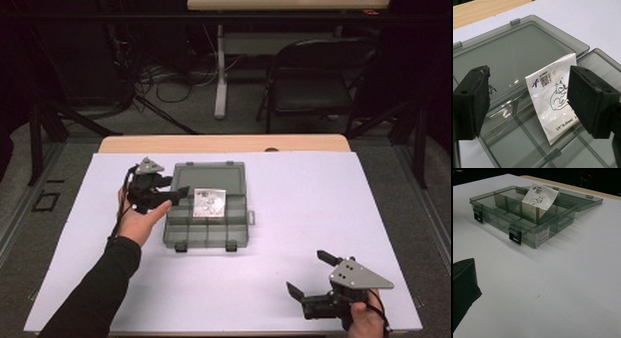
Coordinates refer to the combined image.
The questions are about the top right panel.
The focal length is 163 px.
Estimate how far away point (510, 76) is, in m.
0.23
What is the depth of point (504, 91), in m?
0.22
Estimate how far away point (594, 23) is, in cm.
33.0
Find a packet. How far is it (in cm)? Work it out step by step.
Position in the image: (551, 96)
Edges: (549, 64), (571, 126)
Size in the image = sqrt((571 - 549)^2 + (126 - 64)^2) = 66 px
Actual size: about 7.7 cm
Depth = focal length * actual size / size in the image = 163 * 7.7 / 66 = 19.0 cm
